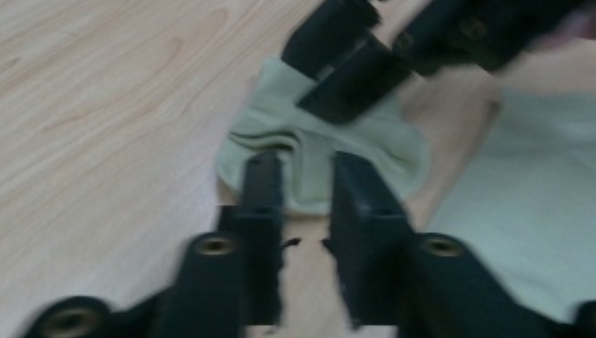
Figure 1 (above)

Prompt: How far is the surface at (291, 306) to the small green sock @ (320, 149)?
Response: ~7.8 centimetres

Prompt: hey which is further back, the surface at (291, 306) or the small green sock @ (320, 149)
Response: The small green sock @ (320, 149)

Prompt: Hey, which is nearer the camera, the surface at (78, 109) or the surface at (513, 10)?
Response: The surface at (513, 10)

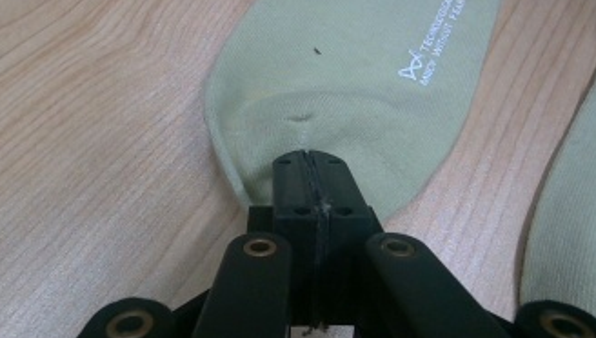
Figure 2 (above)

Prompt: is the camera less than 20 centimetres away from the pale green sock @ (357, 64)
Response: Yes

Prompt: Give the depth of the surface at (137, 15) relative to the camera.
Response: ~13.1 centimetres

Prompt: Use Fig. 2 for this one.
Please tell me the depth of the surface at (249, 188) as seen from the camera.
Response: ~9.8 centimetres

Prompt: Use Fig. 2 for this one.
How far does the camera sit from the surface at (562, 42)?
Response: ~15.2 centimetres

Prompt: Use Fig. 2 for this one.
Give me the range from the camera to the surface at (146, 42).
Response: ~12.7 centimetres

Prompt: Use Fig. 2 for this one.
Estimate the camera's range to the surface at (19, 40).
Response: ~12.1 centimetres

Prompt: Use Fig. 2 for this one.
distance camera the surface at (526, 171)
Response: ~12.9 centimetres

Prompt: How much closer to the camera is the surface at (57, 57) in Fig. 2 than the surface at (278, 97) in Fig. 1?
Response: 9.1 centimetres

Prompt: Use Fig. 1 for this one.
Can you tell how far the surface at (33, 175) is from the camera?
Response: ~18.1 centimetres

